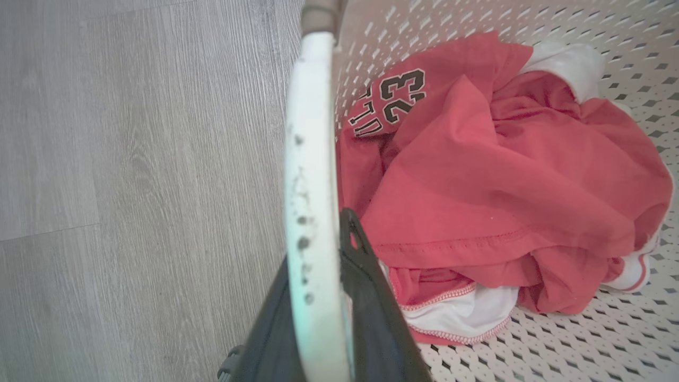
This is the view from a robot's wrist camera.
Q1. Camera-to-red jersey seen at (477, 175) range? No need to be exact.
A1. about 14 cm

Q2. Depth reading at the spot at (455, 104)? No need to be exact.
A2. about 14 cm

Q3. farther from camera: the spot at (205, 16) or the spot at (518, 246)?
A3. the spot at (205, 16)

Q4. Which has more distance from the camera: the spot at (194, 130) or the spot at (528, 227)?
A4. the spot at (194, 130)

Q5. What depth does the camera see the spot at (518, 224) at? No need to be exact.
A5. about 16 cm

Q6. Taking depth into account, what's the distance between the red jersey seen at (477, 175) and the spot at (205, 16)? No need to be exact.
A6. about 44 cm

